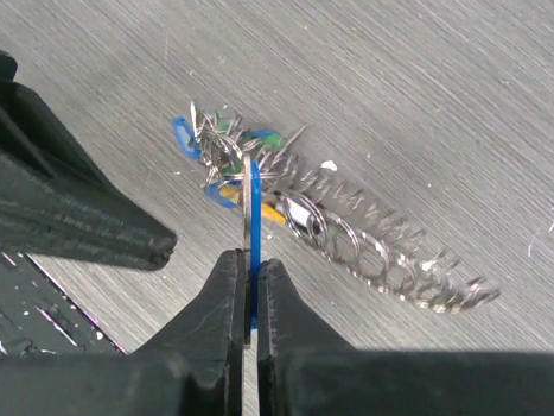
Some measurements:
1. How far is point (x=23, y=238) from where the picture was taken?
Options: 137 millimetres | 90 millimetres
137 millimetres
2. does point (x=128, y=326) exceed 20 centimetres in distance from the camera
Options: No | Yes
Yes
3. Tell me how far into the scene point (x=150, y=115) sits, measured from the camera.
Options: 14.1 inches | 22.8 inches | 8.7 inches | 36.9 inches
14.1 inches
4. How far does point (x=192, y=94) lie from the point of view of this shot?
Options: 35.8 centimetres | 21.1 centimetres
35.8 centimetres
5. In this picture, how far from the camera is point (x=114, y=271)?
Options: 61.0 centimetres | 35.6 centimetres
35.6 centimetres
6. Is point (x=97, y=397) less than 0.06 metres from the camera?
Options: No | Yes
Yes
